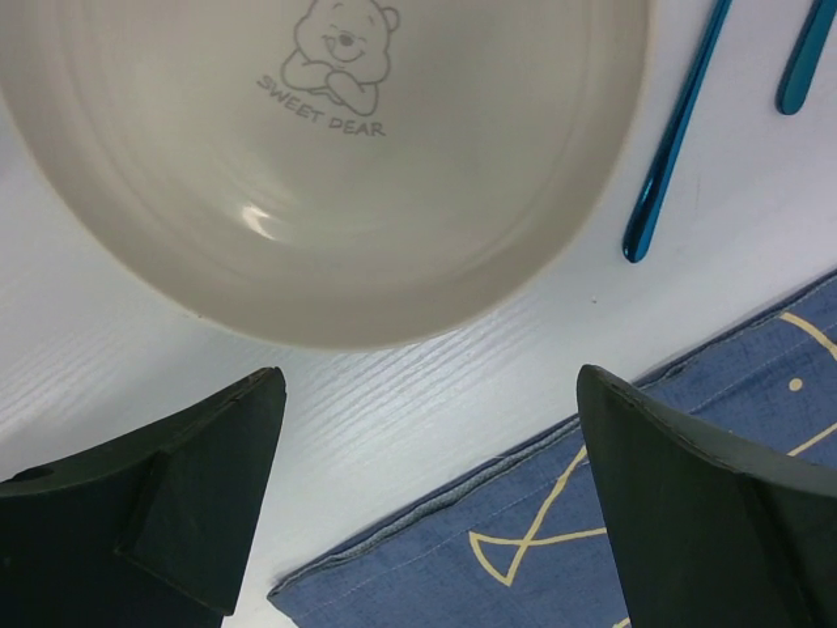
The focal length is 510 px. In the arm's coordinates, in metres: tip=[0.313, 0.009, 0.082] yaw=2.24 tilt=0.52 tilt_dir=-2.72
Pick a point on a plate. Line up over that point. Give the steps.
Plate: at (327, 173)
Spot straight below the gripper: (413, 323)
Offset right in the image ≈ -0.028 m
Offset up in the image ≈ 0.053 m
Image right, in the arm's axes = (cos(yaw), sin(yaw)) = (cos(2.24), sin(2.24)) = (-0.620, 0.784)
Image up, in the arm's axes = (-sin(yaw), cos(yaw)) = (-0.784, -0.620)
Move = offset right * image right + offset up * image up = -0.028 * (-0.620, 0.784) + 0.053 * (-0.784, -0.620) = (-0.024, -0.055) m
Target = tip + move = (0.313, 0.009) + (-0.024, -0.055) = (0.289, -0.046) m
Distance to move = sqrt((-0.024)^2 + (-0.055)^2) = 0.060 m
Lined up to begin with (within 0.02 m)? 0.060 >= 0.02, so no
